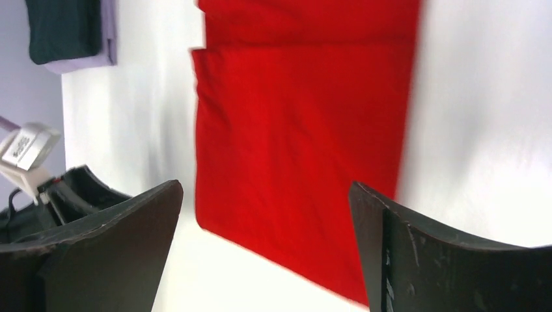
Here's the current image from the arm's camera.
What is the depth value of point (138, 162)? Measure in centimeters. 42.8 centimeters
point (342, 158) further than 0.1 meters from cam yes
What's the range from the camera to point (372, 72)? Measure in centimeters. 21.2 centimeters
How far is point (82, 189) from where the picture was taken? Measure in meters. 0.328 meters
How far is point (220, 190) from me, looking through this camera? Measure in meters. 0.318 meters
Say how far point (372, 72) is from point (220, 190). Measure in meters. 0.201 meters
